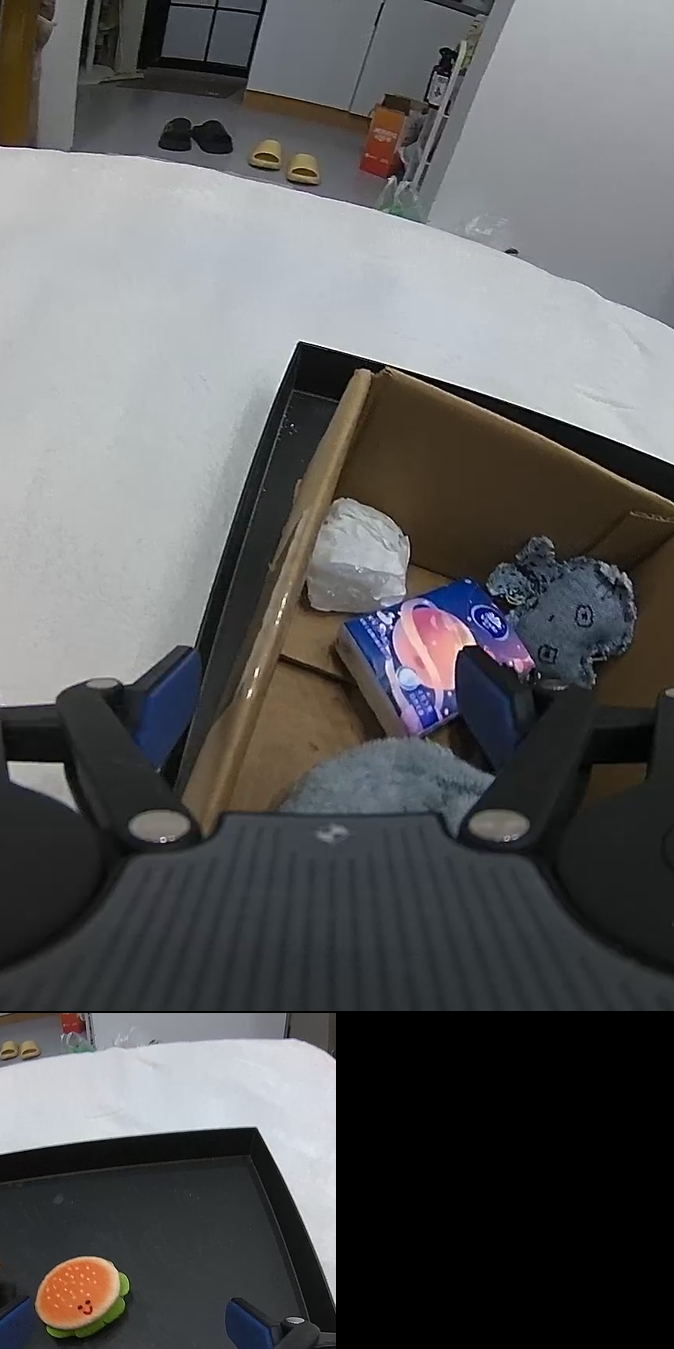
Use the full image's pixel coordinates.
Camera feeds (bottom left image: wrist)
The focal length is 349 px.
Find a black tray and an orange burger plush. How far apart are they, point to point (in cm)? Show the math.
Black tray: pixel (213, 1213), depth ≈ 28.2 cm
Orange burger plush: pixel (81, 1295), depth ≈ 21.0 cm
Difference in the image plane ≈ 11.2 cm
Depth difference = 28.2 - 21.0 = 7.2 cm
Straight-line distance = √(difference in the image plane² + depth difference²) = √(11.2² + 7.2²) = 13.3 cm
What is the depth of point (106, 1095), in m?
0.447
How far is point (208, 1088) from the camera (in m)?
0.439
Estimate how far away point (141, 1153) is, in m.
0.317
